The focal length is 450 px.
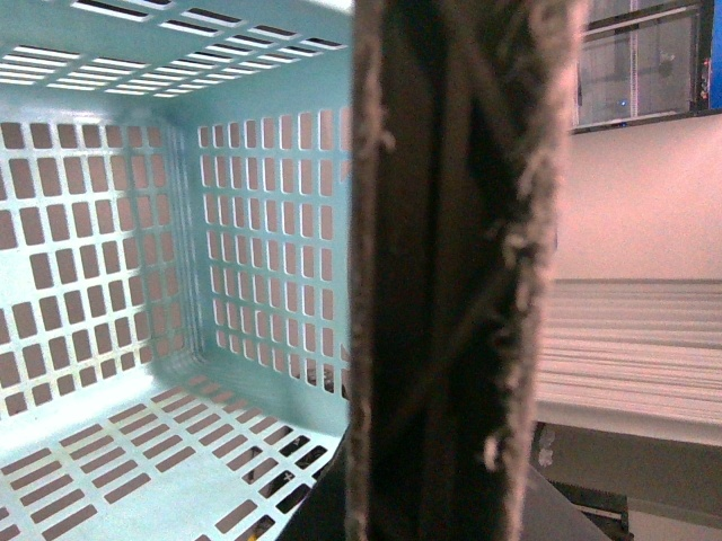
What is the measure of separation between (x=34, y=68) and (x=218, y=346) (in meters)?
0.222

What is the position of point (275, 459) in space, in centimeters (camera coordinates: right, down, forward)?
(-5.6, 11.9, 29.2)

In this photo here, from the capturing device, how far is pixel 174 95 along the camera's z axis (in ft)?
0.955

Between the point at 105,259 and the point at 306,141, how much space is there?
16.1 cm

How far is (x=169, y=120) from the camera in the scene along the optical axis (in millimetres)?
314

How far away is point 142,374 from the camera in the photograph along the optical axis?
13.38 inches

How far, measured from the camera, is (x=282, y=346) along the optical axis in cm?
33.2

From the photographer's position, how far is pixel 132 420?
311mm

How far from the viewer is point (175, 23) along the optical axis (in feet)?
0.571

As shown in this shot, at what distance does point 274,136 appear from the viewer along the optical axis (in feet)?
0.937

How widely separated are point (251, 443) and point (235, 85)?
231 millimetres

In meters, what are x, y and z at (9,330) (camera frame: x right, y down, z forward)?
(-0.212, 0.032, 0.268)

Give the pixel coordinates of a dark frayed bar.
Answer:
(451, 271)

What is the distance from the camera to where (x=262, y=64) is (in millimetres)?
242

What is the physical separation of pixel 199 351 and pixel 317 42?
0.865 ft
